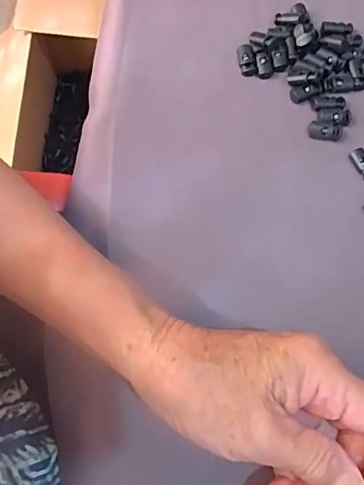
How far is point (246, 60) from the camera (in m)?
0.326
